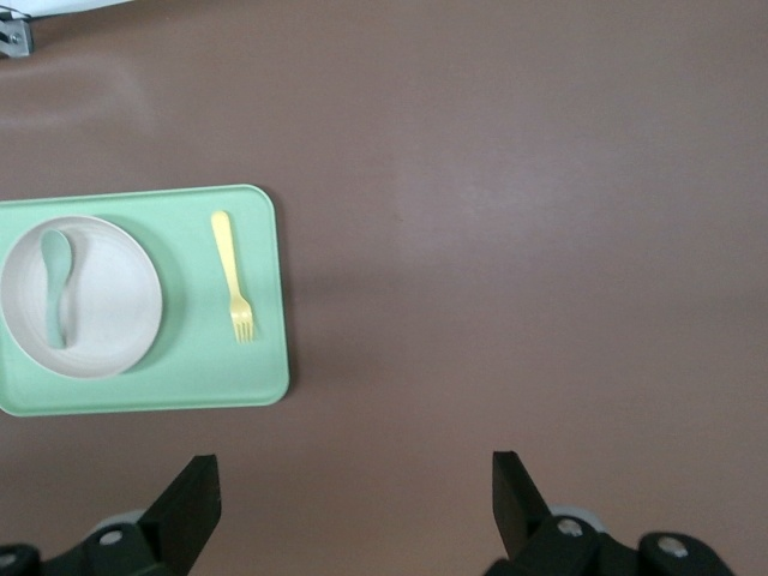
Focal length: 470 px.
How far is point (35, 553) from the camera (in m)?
0.099
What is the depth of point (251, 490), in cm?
59.0
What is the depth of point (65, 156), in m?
0.551
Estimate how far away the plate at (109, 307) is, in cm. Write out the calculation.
Real span ≈ 19.9 cm
Edges: (81, 216), (81, 378)
Span in the image = 378 − 216 = 162 px
Distance = focal length × real span / span in the image = 470 × 19.9 / 162 = 57.7 cm
